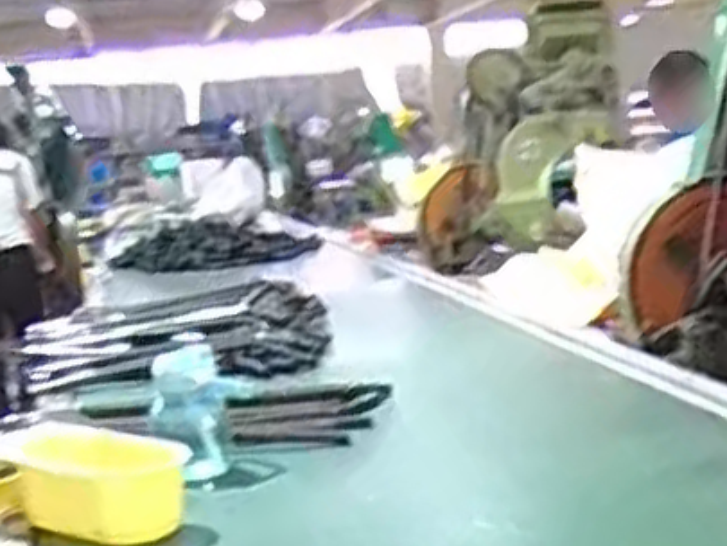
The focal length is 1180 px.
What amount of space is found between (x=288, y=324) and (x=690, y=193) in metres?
0.892

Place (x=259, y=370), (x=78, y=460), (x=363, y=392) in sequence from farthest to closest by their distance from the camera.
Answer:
(x=259, y=370) > (x=363, y=392) > (x=78, y=460)

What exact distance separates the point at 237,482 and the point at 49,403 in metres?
0.790

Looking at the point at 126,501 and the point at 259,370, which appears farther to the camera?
the point at 259,370

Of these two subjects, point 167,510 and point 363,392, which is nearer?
point 167,510

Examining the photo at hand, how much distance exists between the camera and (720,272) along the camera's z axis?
2211mm

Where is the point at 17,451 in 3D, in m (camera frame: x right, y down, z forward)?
(-0.459, 0.237, 1.552)

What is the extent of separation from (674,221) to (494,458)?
0.884m

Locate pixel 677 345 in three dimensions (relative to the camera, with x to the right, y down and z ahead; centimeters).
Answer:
(58.9, 13.6, 222.3)

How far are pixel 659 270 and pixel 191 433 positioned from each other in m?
1.014

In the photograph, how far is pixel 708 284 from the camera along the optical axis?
88.32 inches

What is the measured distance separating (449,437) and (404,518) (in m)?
0.180

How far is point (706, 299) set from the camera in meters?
2.251

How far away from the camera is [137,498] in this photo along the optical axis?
4.732ft

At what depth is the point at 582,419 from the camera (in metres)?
1.664

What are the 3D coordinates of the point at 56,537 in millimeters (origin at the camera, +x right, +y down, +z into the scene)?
(-372, 321, 1421)

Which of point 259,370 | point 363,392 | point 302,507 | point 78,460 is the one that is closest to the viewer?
point 78,460

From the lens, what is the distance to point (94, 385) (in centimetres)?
238.4

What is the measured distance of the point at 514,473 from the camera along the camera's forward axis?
1.517 m

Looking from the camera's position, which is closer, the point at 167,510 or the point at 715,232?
the point at 167,510

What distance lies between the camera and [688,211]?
225.3 cm

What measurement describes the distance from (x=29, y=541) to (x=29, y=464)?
129 mm

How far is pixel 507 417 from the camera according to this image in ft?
5.415
